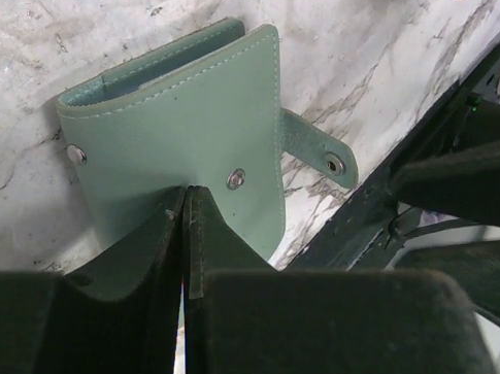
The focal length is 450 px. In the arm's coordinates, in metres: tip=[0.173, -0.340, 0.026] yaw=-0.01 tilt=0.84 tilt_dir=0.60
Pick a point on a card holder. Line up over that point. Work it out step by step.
Card holder: pixel (177, 121)
Where the gripper would land: (154, 175)
Gap right in the picture ≈ -0.004 m
Gap up in the picture ≈ 0.028 m
Picture right, in the arm's axes = (cos(yaw), sin(yaw)) = (cos(-0.01), sin(-0.01)) = (1.000, -0.010)
Picture up, in the arm's axes = (-sin(yaw), cos(yaw)) = (0.010, 1.000)
Move = gap right × picture right + gap up × picture up = -0.004 × (1.000, -0.010) + 0.028 × (0.010, 1.000) = (-0.004, 0.028) m
Goal = tip + move = (0.173, -0.340) + (-0.004, 0.028) = (0.169, -0.312) m
Length of the move = √((-0.004)² + 0.028²) = 0.028 m
Lined up before the move (within 0.02 m)? 0.028 ≥ 0.02, so no
